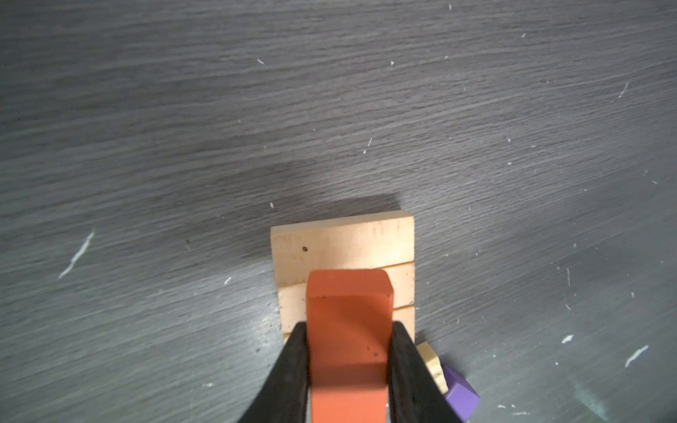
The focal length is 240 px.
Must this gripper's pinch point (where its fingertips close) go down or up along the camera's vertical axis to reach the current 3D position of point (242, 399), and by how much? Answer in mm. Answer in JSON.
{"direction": "down", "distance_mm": 53}

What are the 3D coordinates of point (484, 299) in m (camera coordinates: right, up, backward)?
(0.101, -0.065, -0.172)

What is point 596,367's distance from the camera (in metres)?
0.22

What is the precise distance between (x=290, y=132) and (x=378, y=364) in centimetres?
10.0

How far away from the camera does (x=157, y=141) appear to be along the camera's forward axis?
10.5cm

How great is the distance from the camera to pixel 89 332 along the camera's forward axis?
0.11 metres

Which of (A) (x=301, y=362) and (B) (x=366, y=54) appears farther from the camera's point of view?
(B) (x=366, y=54)

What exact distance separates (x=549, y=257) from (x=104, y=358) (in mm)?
283

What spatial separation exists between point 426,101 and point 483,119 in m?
0.04

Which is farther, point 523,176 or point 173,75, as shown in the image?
point 523,176

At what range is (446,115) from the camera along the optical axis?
0.14 metres

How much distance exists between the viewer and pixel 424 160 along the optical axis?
0.464 ft

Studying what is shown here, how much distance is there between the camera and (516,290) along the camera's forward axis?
7.07 inches

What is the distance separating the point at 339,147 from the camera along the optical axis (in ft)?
0.41

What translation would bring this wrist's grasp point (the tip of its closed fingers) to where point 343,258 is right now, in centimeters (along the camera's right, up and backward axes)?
(0.0, 2.4, -2.7)

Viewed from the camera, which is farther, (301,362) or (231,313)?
(231,313)

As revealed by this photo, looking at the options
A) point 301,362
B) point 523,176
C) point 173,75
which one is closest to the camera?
point 301,362

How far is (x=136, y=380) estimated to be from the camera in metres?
0.12

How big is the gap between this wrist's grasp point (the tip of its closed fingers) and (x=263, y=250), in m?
0.06

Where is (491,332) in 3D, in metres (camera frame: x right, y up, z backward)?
(0.111, -0.092, -0.179)

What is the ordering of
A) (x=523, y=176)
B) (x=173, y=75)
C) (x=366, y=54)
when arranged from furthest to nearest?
1. (x=523, y=176)
2. (x=366, y=54)
3. (x=173, y=75)

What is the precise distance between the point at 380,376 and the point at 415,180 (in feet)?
0.32

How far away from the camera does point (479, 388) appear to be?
0.18 m

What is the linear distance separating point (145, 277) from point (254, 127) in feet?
0.28

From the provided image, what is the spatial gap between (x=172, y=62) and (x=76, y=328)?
4.70 inches

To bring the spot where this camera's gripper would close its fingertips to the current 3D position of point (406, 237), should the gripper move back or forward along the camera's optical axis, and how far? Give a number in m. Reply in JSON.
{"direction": "forward", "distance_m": 0.035}

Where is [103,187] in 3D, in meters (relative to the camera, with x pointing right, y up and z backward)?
(-0.105, 0.006, -0.102)
